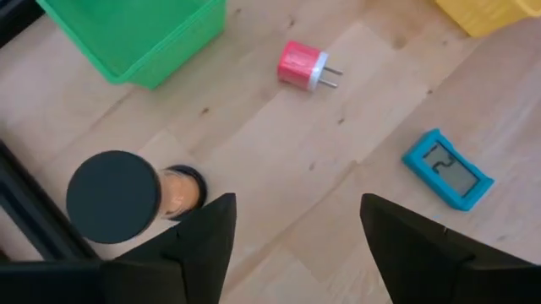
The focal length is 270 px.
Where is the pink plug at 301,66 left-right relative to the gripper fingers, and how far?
Right 0.012 m.
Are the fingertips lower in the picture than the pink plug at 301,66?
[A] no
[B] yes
B
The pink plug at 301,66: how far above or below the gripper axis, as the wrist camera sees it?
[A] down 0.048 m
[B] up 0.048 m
B
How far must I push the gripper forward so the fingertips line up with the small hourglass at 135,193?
0.021 m.
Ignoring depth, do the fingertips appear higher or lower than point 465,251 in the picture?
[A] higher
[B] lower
A
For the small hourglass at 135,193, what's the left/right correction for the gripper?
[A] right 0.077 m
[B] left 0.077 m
B
